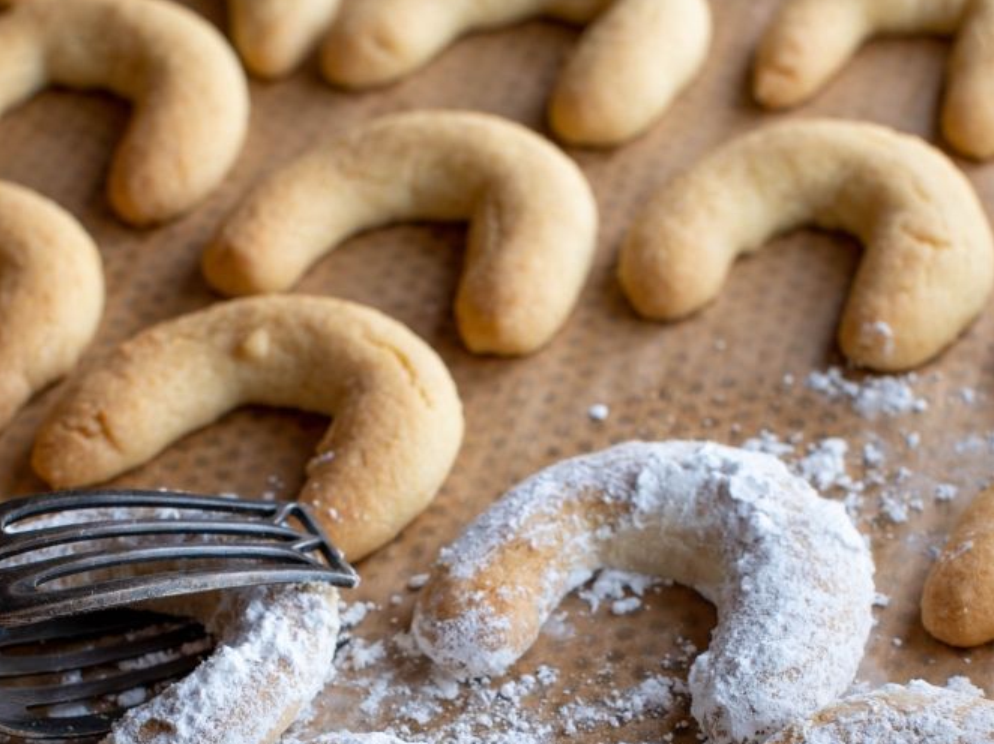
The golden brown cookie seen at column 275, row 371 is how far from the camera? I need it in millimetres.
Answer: 432 mm
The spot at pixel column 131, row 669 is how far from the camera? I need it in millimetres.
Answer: 398 mm
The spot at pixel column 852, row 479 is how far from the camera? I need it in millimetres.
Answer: 418 mm
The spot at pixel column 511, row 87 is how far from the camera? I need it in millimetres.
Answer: 479 mm
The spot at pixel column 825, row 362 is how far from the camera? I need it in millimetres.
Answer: 433 mm
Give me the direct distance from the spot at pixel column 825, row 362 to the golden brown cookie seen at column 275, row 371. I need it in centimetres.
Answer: 8.1 cm
